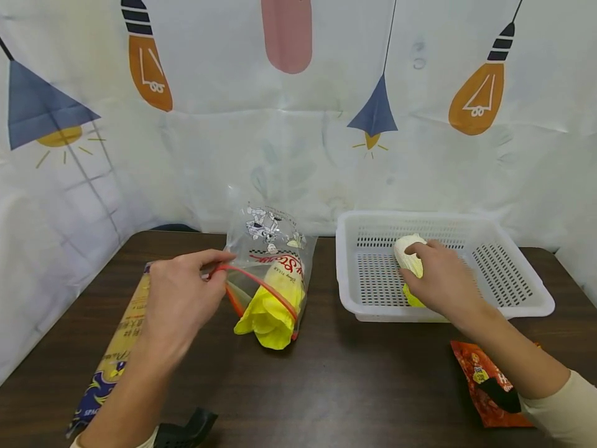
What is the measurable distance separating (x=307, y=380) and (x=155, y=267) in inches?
11.37

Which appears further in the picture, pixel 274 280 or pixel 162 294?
pixel 274 280

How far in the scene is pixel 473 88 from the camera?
420mm

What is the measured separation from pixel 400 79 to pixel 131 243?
2.256 ft

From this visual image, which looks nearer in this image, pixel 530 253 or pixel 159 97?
pixel 159 97

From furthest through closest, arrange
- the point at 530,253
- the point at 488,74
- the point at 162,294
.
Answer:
the point at 530,253 → the point at 488,74 → the point at 162,294

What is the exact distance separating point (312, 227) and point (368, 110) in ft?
1.05

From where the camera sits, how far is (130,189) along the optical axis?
26.21 inches

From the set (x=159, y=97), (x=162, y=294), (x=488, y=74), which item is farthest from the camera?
(x=159, y=97)

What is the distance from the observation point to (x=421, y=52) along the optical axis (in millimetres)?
431

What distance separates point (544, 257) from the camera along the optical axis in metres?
0.63

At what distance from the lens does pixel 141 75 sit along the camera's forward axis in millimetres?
515

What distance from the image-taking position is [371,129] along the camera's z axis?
485 millimetres

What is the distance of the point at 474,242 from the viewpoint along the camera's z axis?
0.60m

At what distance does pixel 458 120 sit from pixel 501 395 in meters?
0.46

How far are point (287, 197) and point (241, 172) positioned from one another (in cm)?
11.3

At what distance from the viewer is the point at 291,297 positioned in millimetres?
484

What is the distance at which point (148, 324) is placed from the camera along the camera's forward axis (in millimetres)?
317

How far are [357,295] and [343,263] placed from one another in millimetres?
111

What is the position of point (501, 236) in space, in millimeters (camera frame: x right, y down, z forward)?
(409, 27, 533)

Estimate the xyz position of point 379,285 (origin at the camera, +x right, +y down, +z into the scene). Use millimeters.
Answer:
(167, 140, 574)

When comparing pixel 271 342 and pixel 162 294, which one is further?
pixel 271 342

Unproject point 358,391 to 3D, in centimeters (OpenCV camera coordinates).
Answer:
(8.9, 27.7, 42.1)
